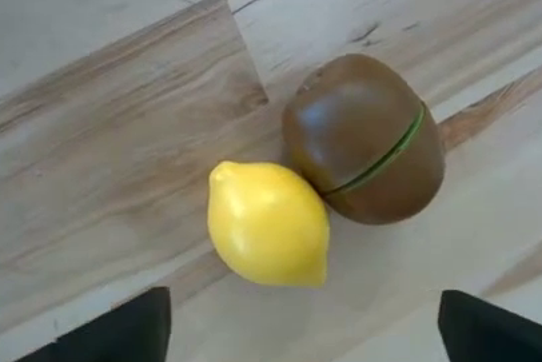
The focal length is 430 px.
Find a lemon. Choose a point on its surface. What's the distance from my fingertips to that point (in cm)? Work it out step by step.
Where the fingertips would meet: at (303, 312), depth ≈ 11.0 cm
Lemon: at (267, 222), depth ≈ 14.6 cm
Forward = object depth - fingertip depth = 14.6 - 11.0 = 3.6 cm
Right of the fingertips ≈ -0.9 cm
Down from the fingertips ≈ -2.4 cm
Straight-line distance = sqrt(forward^2 + right^2 + down^2) = sqrt(3.6^2 + (-0.9)^2 + (-2.4)^2) = 4.4 cm
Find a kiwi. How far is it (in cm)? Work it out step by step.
Location: (365, 136)
Edge pixels: (305, 80), (427, 203)
Span in pixels = sqrt((427 - 305)^2 + (203 - 80)^2) = 173 px
Real span ≈ 6.4 cm
Distance from the camera = focal length * real span / span in pixels = 430 * 6.4 / 173 = 15.9 cm
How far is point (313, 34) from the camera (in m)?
0.17
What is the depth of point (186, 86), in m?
0.16
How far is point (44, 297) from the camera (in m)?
0.17
